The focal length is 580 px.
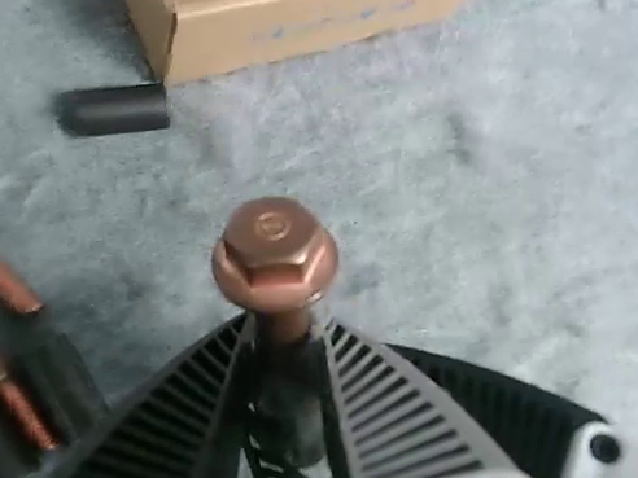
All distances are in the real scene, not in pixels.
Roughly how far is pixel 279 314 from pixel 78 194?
12.5 centimetres

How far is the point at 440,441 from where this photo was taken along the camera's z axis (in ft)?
0.281

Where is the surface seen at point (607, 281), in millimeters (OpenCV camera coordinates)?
(126, 19, 260)

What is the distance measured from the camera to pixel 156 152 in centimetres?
20.9

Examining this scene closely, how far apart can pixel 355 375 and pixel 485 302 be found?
0.494ft

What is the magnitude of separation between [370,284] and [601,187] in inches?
4.78

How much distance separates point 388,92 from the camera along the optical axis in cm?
24.2

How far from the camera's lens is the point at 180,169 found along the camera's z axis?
211 mm

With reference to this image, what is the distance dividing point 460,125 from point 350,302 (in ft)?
0.301

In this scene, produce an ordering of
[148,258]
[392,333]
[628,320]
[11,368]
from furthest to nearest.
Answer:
[628,320]
[392,333]
[148,258]
[11,368]

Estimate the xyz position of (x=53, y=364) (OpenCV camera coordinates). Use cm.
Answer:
(-8.2, 3.9, 17.9)

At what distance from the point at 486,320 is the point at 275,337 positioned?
149mm

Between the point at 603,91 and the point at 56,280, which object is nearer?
the point at 56,280

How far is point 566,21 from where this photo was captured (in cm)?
27.7

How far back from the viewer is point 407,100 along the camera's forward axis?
0.245 metres

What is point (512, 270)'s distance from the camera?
246mm

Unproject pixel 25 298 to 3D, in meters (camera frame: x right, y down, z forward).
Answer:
(-0.094, 0.019, 0.185)

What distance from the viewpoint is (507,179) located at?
0.253 metres

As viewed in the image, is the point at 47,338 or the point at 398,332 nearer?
the point at 47,338

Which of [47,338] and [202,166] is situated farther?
[202,166]

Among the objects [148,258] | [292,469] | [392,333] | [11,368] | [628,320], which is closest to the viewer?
[292,469]

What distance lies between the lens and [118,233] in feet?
0.657

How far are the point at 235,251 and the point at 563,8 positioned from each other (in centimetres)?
24.8
